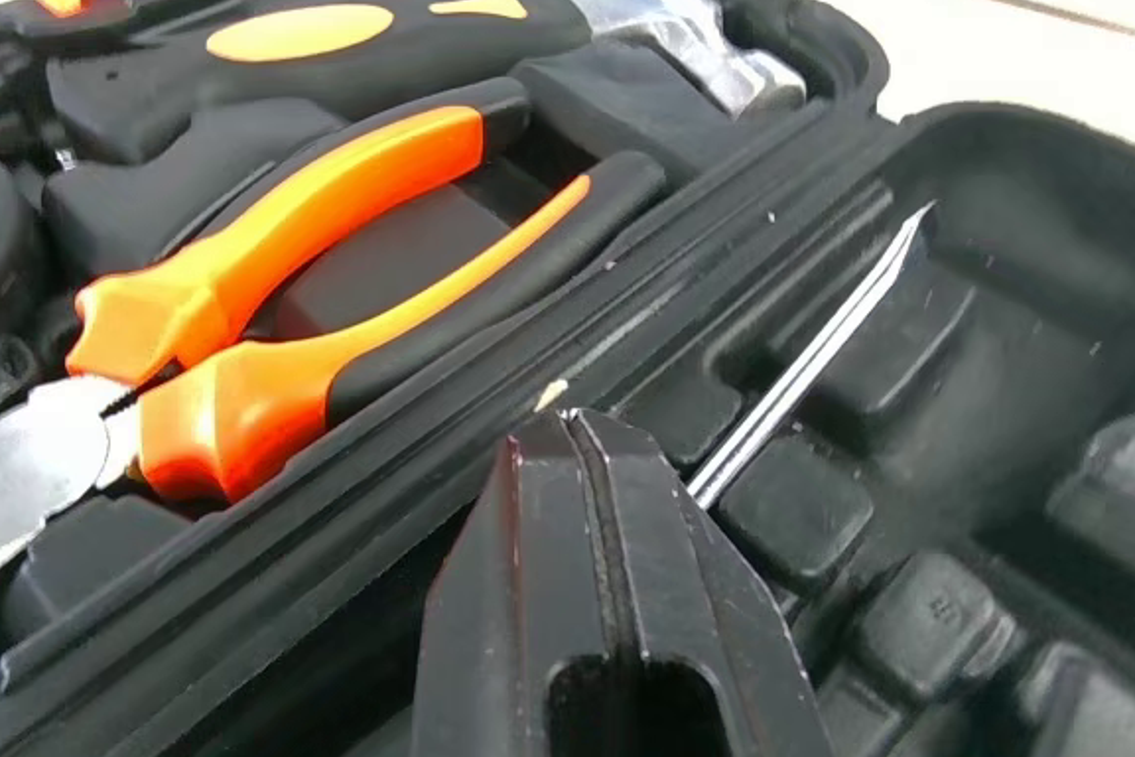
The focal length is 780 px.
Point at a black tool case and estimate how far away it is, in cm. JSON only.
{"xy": [184, 687], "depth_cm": 8.6}
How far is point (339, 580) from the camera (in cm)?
9.4
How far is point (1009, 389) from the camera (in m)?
0.14
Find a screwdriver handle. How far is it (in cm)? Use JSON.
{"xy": [369, 56], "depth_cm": 16.4}
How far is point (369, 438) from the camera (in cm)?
10.5
